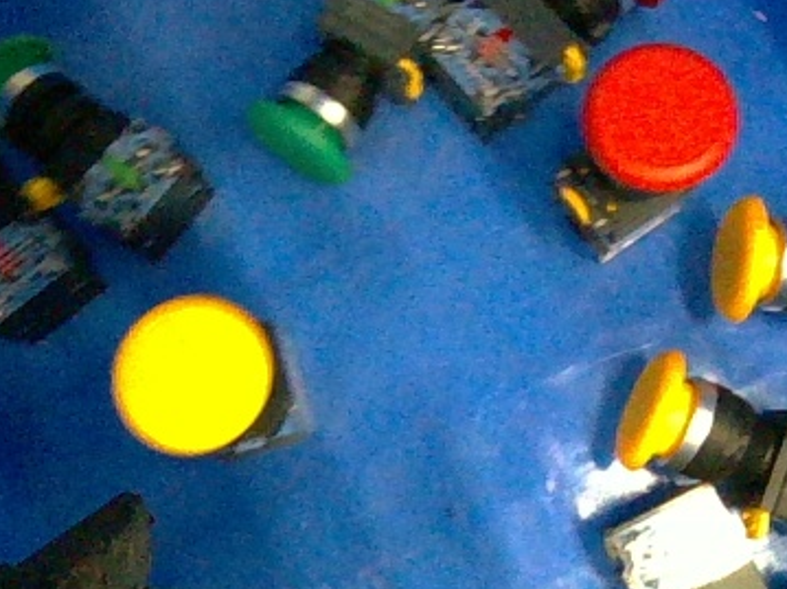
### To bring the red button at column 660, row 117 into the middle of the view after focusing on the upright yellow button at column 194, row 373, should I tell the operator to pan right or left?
right

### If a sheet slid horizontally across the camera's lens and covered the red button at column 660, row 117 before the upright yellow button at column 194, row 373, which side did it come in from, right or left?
right

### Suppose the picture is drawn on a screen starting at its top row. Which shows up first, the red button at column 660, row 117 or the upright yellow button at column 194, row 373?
the red button

